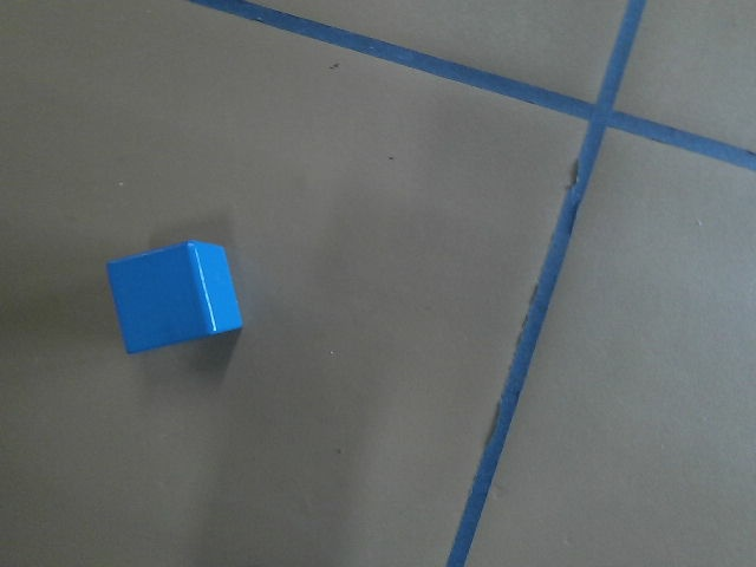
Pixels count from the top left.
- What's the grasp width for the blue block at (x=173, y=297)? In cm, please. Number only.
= 6.4
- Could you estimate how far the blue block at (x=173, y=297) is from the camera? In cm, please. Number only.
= 28.2
